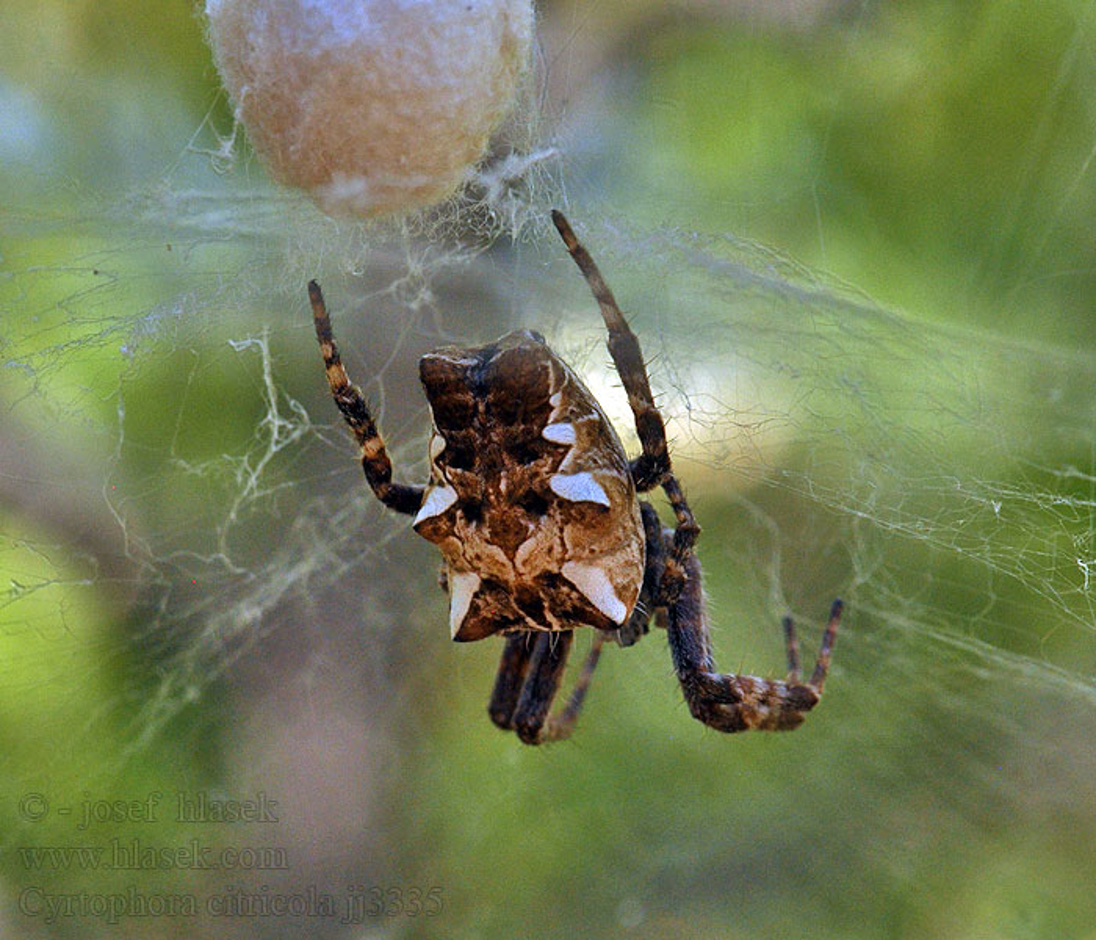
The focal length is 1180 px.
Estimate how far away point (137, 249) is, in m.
0.049
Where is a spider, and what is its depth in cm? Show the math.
Pixel: (562, 527)
Edges: (313, 282), (727, 729)
Apparent size = √((727 − 313)² + (729 − 282)²) = 609 px
Actual size ≈ 2.2 cm
Distance from the camera = focal length × actual size ÷ apparent size = 1180 × 2.2 ÷ 609 = 4.3 cm
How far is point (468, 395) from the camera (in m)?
0.041
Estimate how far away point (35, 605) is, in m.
0.058
